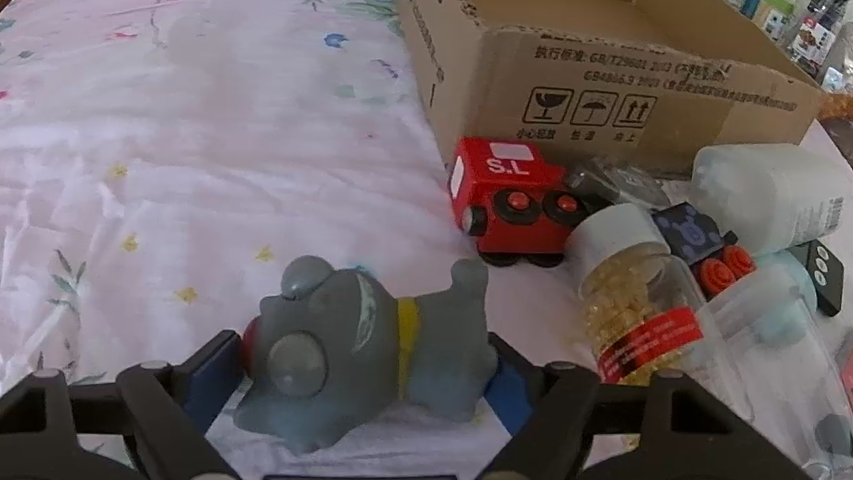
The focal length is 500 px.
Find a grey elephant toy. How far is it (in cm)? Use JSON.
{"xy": [333, 347], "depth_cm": 11.9}
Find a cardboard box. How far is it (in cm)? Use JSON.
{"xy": [570, 41], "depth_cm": 16.8}
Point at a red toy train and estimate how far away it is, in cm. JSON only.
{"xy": [511, 198], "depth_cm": 17.5}
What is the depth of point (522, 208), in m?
0.173
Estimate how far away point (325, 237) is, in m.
0.193
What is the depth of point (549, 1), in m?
0.360
